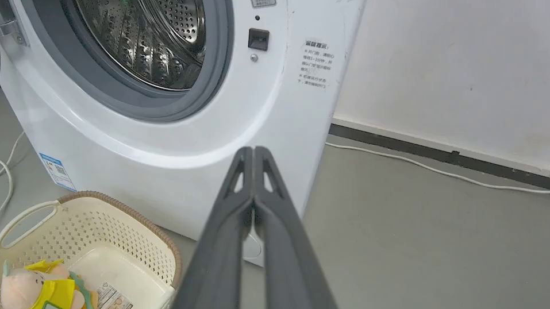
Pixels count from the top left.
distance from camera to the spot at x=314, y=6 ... 25cm.
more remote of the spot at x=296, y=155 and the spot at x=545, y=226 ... The spot at x=545, y=226.
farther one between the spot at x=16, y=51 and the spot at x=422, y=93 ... The spot at x=422, y=93.
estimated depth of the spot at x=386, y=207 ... 79cm.
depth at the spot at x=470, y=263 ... 69cm.
